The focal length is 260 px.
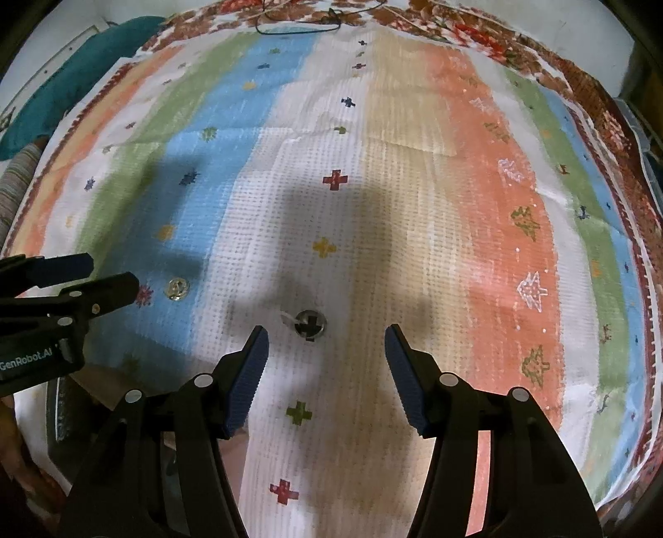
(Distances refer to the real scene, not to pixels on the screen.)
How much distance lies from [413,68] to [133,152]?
0.41m

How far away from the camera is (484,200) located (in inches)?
7.74

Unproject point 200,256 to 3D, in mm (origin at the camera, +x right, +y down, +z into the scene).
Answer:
(-100, -11, 179)

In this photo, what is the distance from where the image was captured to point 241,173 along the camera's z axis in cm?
20.3

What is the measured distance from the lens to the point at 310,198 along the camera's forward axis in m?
0.19

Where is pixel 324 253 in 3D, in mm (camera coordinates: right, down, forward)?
(-5, -12, 177)

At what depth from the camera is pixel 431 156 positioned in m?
0.21

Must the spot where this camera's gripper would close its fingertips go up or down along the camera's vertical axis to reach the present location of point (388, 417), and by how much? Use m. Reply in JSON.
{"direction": "down", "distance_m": 0.057}

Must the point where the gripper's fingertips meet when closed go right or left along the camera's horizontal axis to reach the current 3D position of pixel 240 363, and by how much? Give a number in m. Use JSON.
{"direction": "left", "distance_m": 0.034}

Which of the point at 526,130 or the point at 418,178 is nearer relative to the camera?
the point at 418,178

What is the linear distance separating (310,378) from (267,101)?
0.28 meters

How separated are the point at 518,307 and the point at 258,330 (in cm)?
19.7

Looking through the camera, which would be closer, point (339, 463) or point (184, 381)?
point (339, 463)

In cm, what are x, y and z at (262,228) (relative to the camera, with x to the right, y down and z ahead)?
(-5.1, -3.2, 18.5)

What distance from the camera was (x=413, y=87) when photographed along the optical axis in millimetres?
258

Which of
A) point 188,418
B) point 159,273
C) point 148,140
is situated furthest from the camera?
point 148,140

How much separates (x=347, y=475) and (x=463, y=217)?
212 millimetres

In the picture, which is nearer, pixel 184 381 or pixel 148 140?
pixel 184 381

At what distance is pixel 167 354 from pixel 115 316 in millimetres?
68

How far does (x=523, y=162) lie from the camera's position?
0.22 meters

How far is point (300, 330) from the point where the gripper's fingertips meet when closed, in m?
0.04

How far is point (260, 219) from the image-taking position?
0.19 metres

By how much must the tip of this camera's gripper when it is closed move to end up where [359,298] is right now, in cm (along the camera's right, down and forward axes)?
(1.8, -1.8, 3.8)

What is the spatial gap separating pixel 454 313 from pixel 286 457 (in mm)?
151

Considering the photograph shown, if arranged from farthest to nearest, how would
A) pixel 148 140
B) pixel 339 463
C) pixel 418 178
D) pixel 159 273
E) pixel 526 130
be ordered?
pixel 526 130
pixel 148 140
pixel 418 178
pixel 159 273
pixel 339 463

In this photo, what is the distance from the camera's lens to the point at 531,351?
0.15 meters

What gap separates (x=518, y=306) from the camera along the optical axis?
0.554ft
